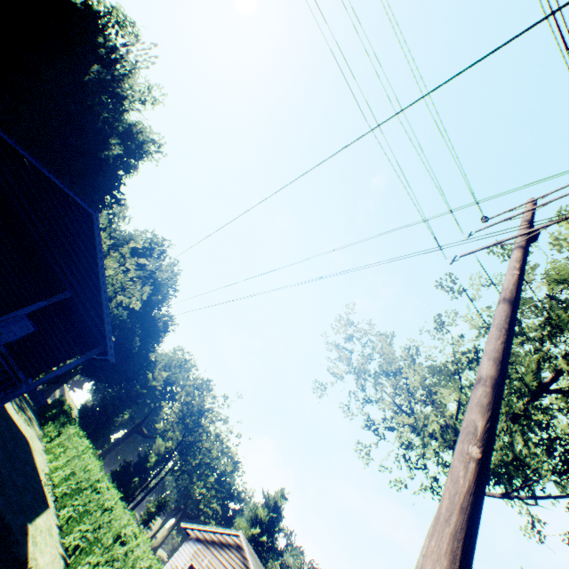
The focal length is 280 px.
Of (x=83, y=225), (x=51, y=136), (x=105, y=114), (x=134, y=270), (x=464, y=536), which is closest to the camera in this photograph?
(x=464, y=536)

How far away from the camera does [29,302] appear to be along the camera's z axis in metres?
14.0

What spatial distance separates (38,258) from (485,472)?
1600 centimetres

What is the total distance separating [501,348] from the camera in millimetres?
2783

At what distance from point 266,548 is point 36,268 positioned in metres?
68.2

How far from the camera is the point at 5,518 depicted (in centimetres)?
845

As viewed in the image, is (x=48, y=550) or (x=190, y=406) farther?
(x=190, y=406)

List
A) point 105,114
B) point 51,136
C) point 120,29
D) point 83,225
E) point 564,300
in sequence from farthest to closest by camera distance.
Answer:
point 120,29 > point 105,114 > point 51,136 > point 83,225 > point 564,300

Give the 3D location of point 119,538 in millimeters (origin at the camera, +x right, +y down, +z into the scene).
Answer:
(-6159, 9479, 10625)

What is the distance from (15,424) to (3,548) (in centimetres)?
1534

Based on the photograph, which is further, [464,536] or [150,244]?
[150,244]

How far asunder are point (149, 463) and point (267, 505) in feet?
92.9

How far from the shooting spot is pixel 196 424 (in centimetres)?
5391

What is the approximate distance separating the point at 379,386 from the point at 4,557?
1544 centimetres

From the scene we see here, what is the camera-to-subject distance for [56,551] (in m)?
10.7

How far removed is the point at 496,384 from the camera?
95.6 inches

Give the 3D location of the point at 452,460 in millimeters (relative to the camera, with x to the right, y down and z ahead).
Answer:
(1176, 1226, 1986)

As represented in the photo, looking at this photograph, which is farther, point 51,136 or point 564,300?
point 51,136

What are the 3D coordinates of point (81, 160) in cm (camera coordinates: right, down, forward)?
(-2870, -1752, 4019)

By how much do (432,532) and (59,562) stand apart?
594 inches

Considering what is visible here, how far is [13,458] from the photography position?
13141mm

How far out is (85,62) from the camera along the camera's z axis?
33938 mm

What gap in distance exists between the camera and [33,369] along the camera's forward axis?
13688mm
